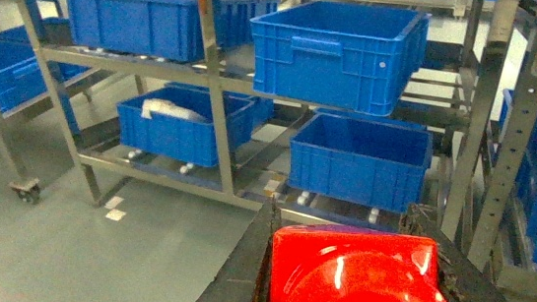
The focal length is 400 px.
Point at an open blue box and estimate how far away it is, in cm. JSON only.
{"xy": [362, 158], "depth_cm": 116.2}
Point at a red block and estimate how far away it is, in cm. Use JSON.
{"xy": [356, 292], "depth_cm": 6.5}
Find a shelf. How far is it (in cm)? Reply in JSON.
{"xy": [210, 26], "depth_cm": 96.5}
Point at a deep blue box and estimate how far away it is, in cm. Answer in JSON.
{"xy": [337, 54], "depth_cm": 77.3}
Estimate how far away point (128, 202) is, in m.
1.619
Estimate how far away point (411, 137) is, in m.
1.413
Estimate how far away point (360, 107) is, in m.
0.820
